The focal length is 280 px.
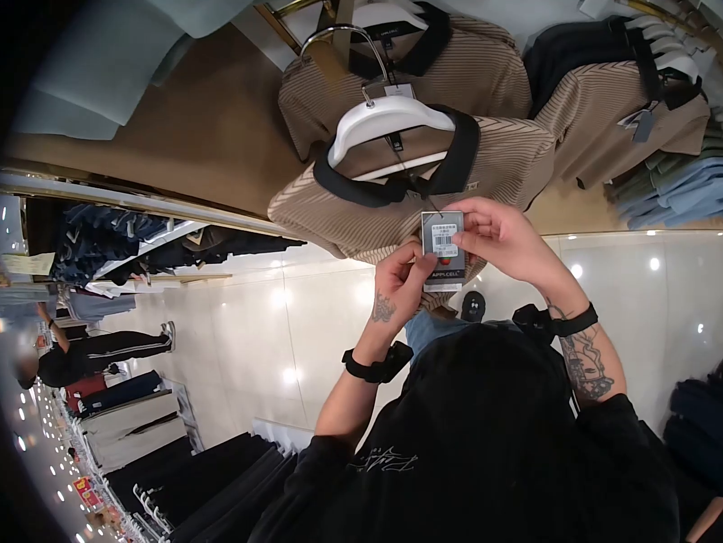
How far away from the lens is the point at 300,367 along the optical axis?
1.711m

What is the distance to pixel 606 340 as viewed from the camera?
236 mm

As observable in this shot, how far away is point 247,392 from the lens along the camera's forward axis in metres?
1.899

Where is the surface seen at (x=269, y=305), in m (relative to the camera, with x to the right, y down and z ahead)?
(-0.628, 0.224, 1.796)

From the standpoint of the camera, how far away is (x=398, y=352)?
0.405 meters

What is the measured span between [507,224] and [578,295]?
0.385 feet

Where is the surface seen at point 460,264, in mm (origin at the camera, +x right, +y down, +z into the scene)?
(119, -9, 321)

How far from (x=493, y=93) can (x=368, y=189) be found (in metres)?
0.350

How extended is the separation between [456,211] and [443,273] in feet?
0.254

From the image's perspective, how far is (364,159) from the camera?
343mm

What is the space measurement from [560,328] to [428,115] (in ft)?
0.930

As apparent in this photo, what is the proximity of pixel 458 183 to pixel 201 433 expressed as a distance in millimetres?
3071

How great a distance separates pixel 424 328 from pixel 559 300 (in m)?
0.450

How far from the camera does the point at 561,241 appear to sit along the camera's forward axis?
3.930 feet

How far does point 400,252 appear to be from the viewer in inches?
13.15

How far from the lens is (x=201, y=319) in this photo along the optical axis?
2.004 m

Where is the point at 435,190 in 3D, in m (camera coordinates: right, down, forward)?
(0.091, -0.103, 0.333)

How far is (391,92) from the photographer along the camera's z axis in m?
0.435
